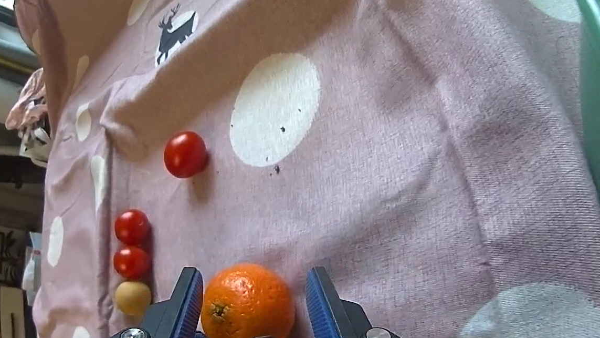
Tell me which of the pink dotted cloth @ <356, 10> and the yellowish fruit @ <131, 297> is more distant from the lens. the yellowish fruit
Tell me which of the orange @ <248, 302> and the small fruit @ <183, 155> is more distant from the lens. the small fruit
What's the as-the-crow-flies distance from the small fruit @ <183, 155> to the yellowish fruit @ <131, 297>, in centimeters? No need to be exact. roughly 10 centimeters
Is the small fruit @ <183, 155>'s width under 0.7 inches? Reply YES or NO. NO
